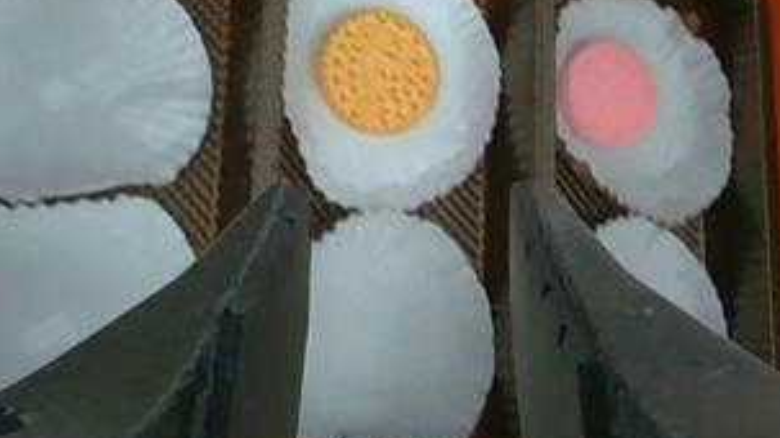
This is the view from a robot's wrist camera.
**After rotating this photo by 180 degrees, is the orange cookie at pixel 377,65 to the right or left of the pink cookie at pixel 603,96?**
right

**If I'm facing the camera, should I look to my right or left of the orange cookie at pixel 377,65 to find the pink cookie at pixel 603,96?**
left

